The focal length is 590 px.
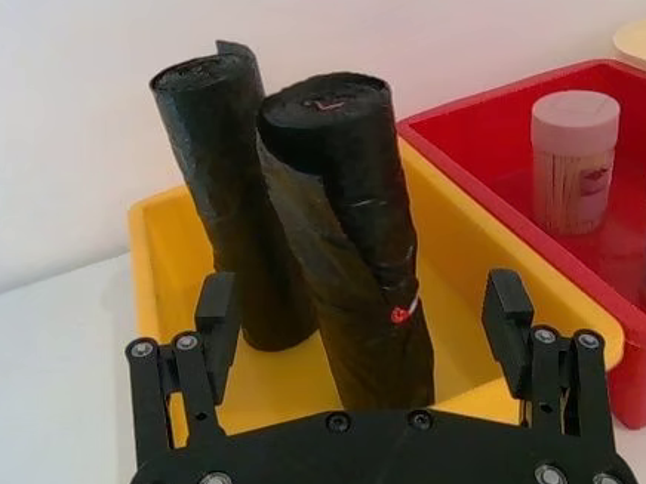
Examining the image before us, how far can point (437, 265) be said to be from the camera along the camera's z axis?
1.244ft

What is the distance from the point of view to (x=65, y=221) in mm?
434

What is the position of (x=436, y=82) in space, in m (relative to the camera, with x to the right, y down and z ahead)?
(0.093, -0.130, 0.470)

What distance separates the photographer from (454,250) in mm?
347

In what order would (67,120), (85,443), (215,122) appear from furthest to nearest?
(67,120) > (85,443) > (215,122)

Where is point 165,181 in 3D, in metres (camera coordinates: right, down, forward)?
(-0.117, -0.045, 0.442)

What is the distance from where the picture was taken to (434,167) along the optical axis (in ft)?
1.191

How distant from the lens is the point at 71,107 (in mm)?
389

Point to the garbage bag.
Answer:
(348, 236)

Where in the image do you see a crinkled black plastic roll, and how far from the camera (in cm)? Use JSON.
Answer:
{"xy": [215, 175], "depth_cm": 28.0}

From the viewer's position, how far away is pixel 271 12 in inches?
15.58

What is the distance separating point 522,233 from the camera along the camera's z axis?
0.297 meters

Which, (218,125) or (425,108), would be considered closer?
(218,125)

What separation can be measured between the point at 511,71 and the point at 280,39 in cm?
21.3

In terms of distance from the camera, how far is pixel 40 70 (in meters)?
0.369

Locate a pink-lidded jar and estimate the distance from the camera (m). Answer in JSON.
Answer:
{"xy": [577, 162], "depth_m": 0.362}

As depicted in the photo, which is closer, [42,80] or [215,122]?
[215,122]

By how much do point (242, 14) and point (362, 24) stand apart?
8.9 centimetres

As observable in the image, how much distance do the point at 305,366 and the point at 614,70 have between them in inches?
13.30

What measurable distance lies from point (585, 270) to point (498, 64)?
0.278 m
